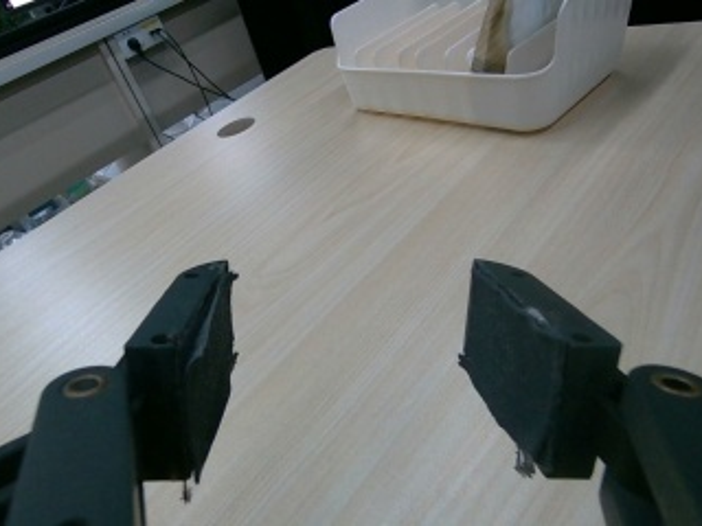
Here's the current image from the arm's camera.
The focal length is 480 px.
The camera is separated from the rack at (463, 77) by 0.377 metres.
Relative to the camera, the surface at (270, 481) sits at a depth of 0.209 metres.
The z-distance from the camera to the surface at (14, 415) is 0.277 metres.
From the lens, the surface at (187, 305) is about 0.082 metres away.
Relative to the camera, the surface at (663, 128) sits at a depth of 0.344 metres.
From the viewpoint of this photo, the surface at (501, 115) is 0.380 metres away.
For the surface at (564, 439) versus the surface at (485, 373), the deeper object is the surface at (485, 373).
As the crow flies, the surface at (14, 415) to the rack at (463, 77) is 0.393 metres.
